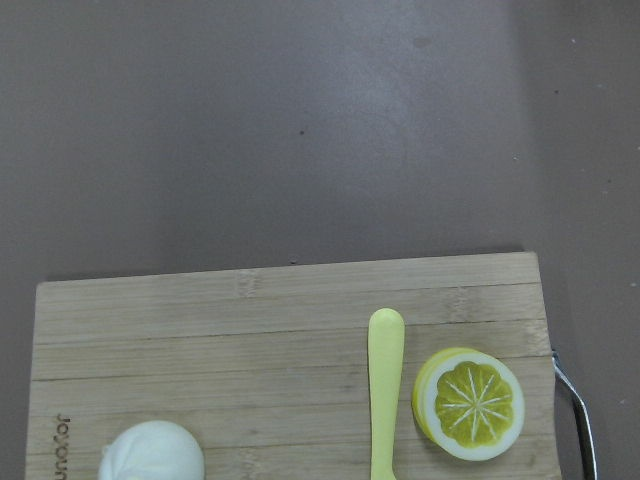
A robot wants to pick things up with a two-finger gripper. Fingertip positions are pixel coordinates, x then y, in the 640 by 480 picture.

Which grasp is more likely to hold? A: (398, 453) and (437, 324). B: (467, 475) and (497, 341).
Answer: B

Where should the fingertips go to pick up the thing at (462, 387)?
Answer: [[431, 462], [495, 339]]

